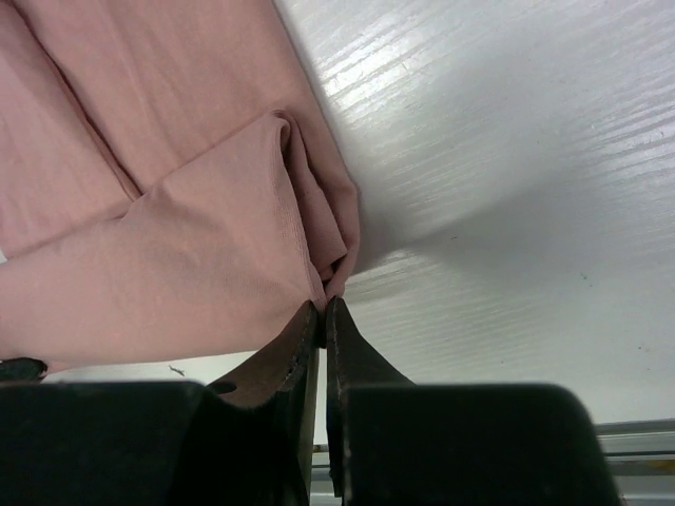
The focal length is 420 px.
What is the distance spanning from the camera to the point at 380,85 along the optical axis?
14.0 centimetres

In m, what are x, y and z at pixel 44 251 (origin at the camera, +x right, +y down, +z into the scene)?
(-0.168, -0.003, 0.234)

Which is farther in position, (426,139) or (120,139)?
(120,139)

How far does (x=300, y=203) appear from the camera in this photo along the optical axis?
5.93 inches

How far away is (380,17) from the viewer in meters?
0.131

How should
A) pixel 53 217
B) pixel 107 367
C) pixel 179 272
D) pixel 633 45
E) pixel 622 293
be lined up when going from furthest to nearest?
1. pixel 107 367
2. pixel 53 217
3. pixel 179 272
4. pixel 622 293
5. pixel 633 45

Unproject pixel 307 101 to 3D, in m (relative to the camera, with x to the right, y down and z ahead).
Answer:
(-0.011, -0.054, 0.147)

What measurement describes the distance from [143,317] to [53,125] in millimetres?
102

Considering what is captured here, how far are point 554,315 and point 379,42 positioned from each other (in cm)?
11.4

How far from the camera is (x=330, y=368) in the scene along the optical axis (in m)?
0.089

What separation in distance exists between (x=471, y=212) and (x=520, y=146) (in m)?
0.027

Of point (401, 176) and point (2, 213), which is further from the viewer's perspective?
point (2, 213)

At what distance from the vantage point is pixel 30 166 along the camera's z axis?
0.221 meters

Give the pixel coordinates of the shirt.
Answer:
(158, 211)

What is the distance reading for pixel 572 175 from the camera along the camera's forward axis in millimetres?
130

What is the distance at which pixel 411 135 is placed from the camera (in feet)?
0.470

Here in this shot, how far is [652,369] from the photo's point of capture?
14.7 cm

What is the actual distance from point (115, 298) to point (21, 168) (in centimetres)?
9.5
